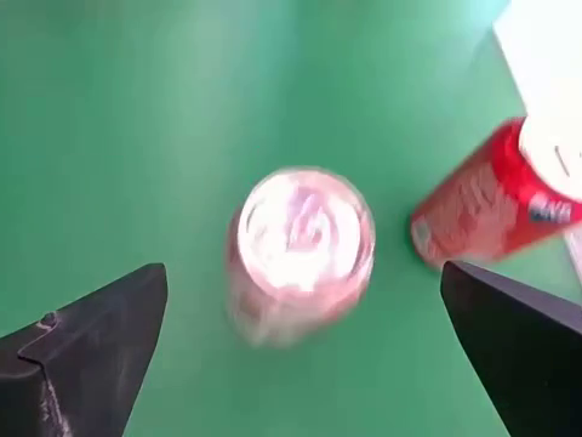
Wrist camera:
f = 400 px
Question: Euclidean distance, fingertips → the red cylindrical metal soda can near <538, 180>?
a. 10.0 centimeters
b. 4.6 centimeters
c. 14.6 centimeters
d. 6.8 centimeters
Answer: c

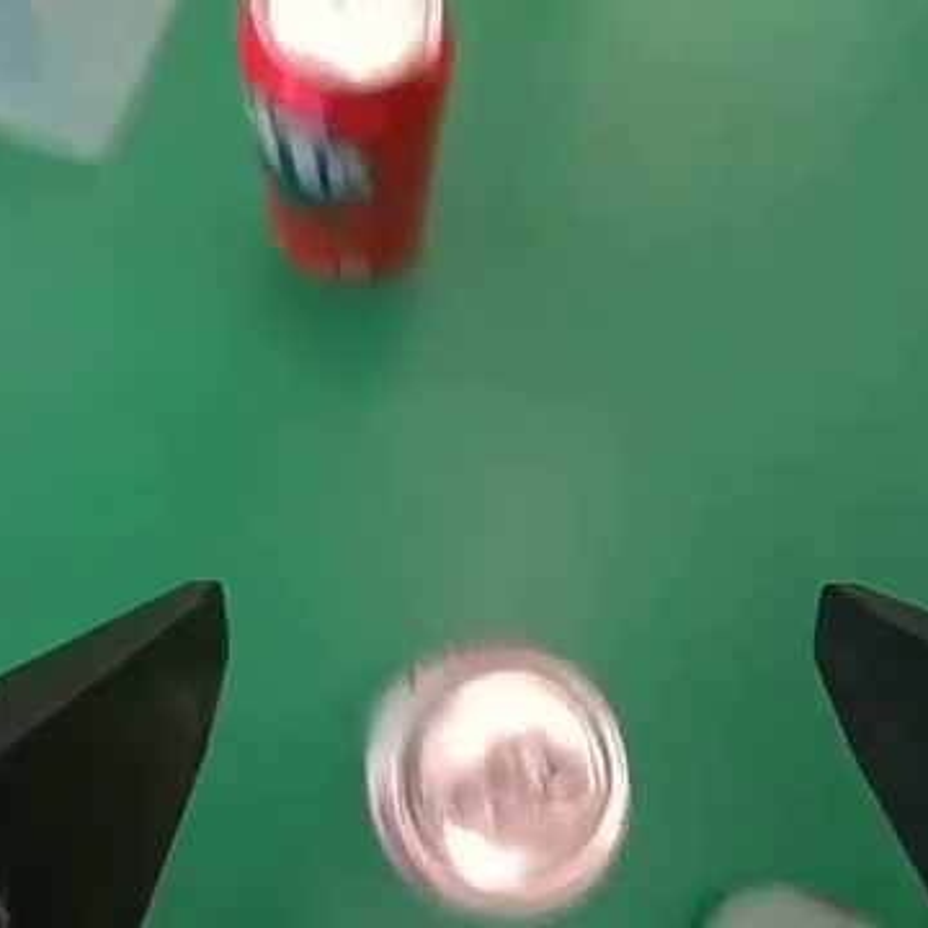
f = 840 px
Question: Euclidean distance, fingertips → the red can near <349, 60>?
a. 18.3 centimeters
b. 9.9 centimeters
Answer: a

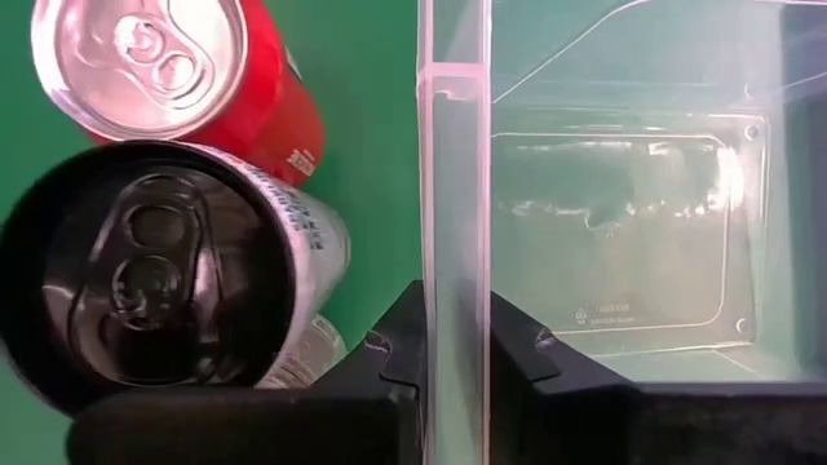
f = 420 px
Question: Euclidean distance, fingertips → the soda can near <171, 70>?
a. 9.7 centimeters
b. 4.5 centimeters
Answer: a

